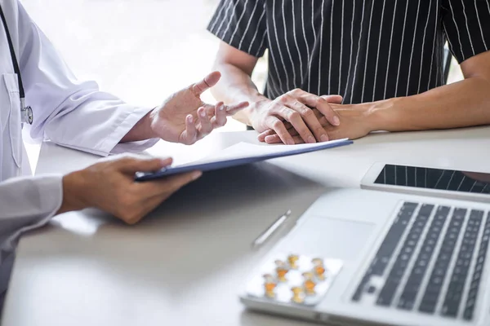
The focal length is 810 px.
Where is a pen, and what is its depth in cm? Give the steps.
Location: (270, 230)
Edge pixels: (252, 248), (290, 210)
Size in pixels = √((290 − 252)² + (248 − 210)²) = 54 px
True size ≈ 6.3 cm
Depth = focal length × true size ÷ size in pixels = 810 × 6.3 ÷ 54 = 94.5 cm
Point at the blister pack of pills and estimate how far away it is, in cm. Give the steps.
Location: (294, 279)
Edge pixels: (247, 286), (339, 271)
Size in pixels = √((339 − 247)² + (286 − 271)²) = 93 px
True size ≈ 9.4 cm
Depth = focal length × true size ÷ size in pixels = 810 × 9.4 ÷ 93 = 81.9 cm
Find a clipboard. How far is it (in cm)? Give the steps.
Location: (241, 158)
Edge pixels: (135, 178), (350, 140)
Size in pixels = √((350 − 135)² + (178 − 140)²) = 218 px
True size ≈ 28.0 cm
Depth = focal length × true size ÷ size in pixels = 810 × 28.0 ÷ 218 = 104.0 cm
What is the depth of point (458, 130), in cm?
143.1
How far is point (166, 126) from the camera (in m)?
1.373
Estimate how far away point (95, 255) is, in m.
0.923
